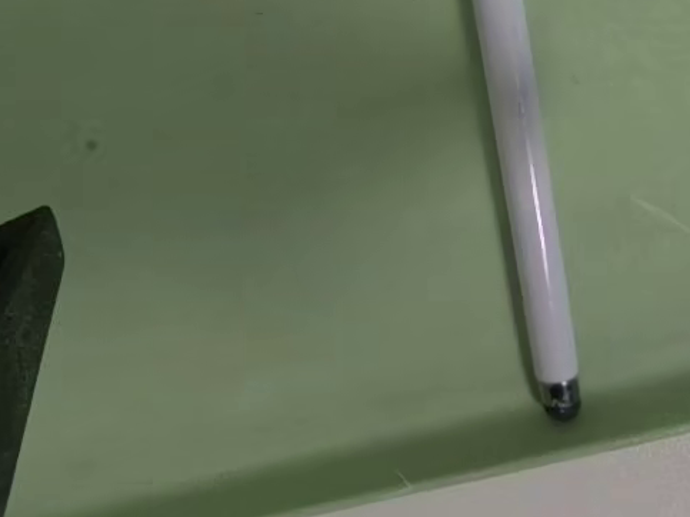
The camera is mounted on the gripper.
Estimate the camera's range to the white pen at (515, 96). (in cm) 17.3
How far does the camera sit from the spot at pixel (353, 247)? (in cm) 18.9
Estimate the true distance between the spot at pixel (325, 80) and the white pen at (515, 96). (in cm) 3.6
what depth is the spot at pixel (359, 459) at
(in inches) 8.0
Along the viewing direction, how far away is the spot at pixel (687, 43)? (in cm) 17.5
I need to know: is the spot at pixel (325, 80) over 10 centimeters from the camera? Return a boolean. True
